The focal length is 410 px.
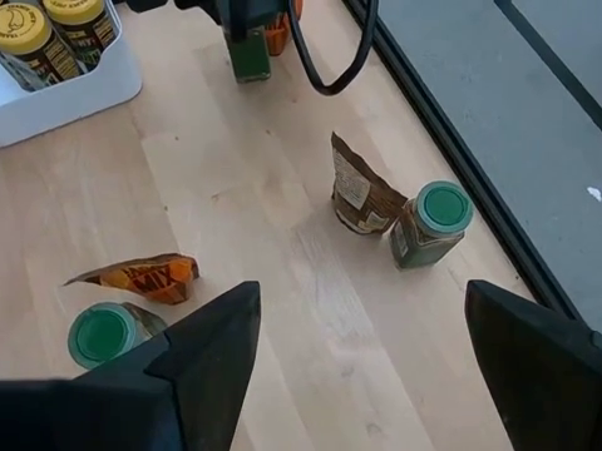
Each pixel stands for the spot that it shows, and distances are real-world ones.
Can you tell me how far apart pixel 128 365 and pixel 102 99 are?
0.46m

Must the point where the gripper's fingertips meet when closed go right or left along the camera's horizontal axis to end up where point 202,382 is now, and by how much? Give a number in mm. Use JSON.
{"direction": "left", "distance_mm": 33}

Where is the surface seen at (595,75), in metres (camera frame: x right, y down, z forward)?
(1.174, -0.599, 1.548)

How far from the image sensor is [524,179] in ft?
4.51

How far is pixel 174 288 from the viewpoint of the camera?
36.8 centimetres

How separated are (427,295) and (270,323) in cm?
15.4

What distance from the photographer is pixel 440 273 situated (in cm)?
39.9

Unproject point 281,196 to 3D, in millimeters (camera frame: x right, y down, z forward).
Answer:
(-20, -31, 431)

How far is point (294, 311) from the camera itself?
15.27 inches

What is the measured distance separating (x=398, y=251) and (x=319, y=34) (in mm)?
305

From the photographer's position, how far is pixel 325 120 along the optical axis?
466 millimetres

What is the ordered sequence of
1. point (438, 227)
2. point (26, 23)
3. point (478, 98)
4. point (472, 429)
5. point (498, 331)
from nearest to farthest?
point (498, 331), point (438, 227), point (472, 429), point (26, 23), point (478, 98)

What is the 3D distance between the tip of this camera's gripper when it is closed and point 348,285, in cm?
29.2

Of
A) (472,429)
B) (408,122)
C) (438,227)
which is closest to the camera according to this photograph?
(438,227)

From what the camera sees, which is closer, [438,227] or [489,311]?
[489,311]

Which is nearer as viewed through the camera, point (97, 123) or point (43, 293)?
point (43, 293)

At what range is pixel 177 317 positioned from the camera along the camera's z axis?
387mm

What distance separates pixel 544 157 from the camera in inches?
55.44

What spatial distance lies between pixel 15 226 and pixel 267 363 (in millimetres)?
290

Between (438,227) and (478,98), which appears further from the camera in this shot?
(478,98)

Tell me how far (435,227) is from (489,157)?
1267 millimetres

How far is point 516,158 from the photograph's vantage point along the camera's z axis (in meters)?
1.41

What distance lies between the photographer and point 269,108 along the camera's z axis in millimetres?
473

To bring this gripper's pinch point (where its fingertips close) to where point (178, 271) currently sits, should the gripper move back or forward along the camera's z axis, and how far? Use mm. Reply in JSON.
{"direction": "forward", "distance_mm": 245}

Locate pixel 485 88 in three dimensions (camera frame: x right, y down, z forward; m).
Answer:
(0.713, -0.529, 1.524)

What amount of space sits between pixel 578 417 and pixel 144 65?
1.771 feet

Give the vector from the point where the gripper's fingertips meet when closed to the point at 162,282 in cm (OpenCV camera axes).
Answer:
(-13.5, 3.0, 24.6)
